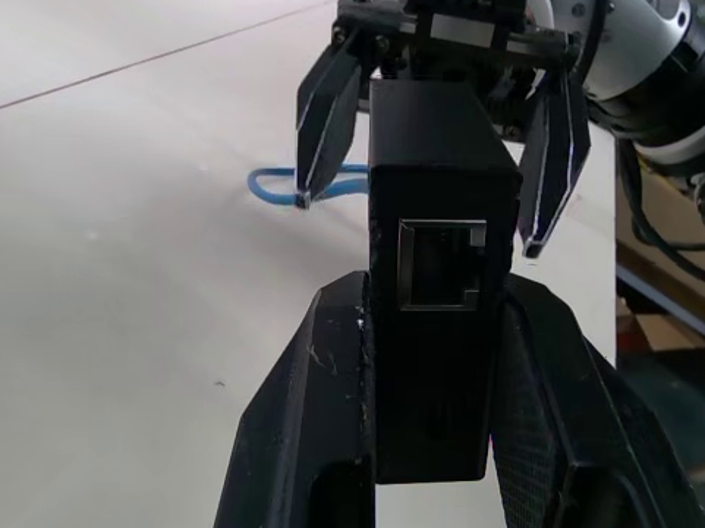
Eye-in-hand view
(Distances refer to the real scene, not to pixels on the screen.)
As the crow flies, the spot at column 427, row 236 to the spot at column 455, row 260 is 0.5 cm.
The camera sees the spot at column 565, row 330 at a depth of 7.6 cm.
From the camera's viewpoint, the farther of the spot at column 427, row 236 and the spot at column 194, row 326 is the spot at column 194, row 326.
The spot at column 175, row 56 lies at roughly 43.7 cm from the camera.
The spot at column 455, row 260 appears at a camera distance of 8.0 cm.
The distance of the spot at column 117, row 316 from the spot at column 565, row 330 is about 22.3 cm.
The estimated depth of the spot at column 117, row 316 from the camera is 25.6 cm.
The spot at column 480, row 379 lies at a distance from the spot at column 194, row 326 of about 20.3 cm.
